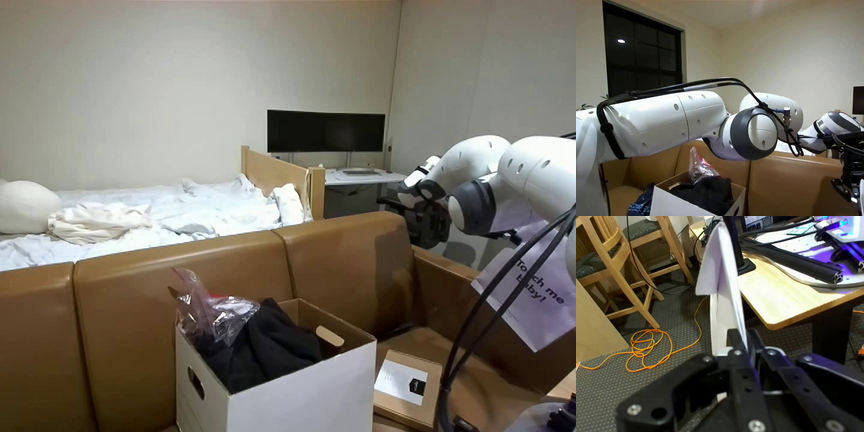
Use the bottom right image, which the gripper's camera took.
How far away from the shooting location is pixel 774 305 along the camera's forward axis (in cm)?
49.0

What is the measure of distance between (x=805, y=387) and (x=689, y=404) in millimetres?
55

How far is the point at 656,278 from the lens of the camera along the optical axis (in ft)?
7.892

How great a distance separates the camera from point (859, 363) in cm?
111.1

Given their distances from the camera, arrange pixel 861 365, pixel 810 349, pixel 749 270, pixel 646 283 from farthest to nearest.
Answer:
pixel 646 283 > pixel 810 349 > pixel 861 365 > pixel 749 270

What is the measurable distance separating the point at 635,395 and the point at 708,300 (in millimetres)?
1781

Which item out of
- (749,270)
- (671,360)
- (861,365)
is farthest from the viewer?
(671,360)

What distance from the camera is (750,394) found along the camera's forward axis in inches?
3.49

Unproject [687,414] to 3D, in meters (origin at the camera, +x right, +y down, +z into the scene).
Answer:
(-0.016, 0.044, 0.106)

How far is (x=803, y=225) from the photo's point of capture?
0.700 metres

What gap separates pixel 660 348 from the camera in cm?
154.7

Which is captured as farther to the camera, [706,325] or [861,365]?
[706,325]

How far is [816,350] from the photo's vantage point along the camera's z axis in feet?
2.210

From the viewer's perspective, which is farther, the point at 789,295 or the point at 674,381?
the point at 789,295

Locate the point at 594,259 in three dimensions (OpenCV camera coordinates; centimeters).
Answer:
(-88.0, -45.2, 148.5)

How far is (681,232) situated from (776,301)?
2044 mm

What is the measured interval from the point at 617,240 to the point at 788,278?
1517mm

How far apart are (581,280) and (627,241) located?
546mm

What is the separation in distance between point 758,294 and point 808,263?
127mm

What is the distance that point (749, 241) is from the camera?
0.691 metres

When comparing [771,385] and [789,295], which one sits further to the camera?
[789,295]

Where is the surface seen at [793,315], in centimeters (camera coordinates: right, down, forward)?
(14.6, -1.7, 45.3)

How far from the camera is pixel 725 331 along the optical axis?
215 millimetres
